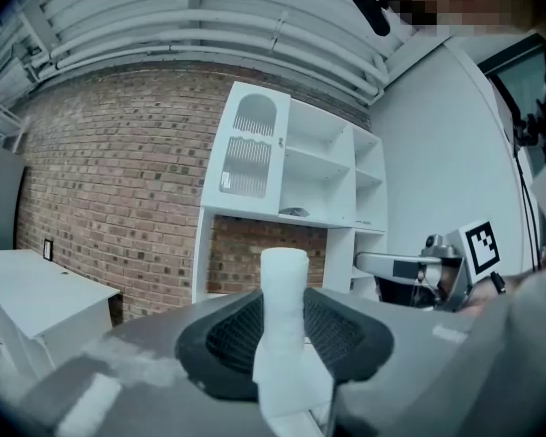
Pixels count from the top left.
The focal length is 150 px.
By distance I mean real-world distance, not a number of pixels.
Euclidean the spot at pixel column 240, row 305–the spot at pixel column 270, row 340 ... 5 centimetres
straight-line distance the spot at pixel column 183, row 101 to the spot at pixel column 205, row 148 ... 43 centimetres
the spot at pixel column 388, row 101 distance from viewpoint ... 96 centimetres
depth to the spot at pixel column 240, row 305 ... 8 centimetres
